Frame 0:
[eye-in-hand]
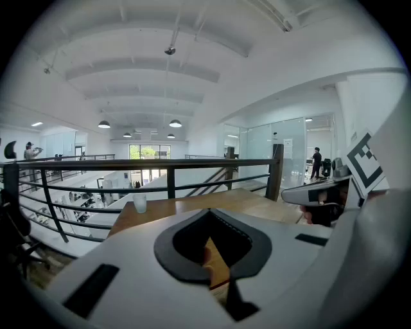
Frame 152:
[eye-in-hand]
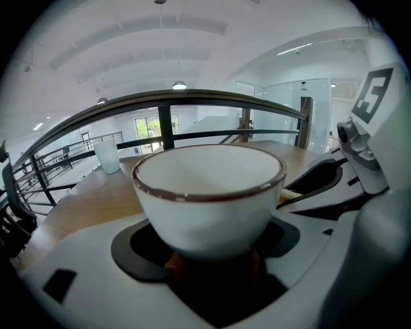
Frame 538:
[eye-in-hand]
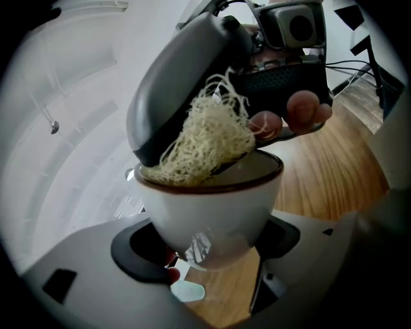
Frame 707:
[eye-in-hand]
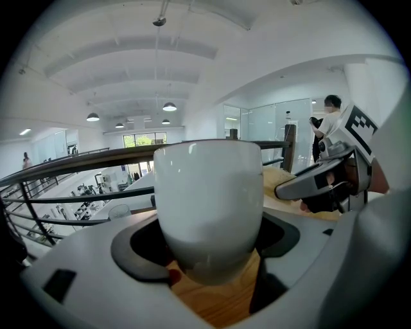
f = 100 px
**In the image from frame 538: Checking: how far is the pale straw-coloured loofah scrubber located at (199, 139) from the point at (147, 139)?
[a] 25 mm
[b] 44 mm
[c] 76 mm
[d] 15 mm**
a

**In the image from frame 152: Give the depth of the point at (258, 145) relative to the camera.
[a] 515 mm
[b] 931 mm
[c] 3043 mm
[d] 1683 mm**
a

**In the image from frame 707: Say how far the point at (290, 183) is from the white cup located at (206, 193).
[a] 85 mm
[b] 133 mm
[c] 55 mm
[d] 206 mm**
b

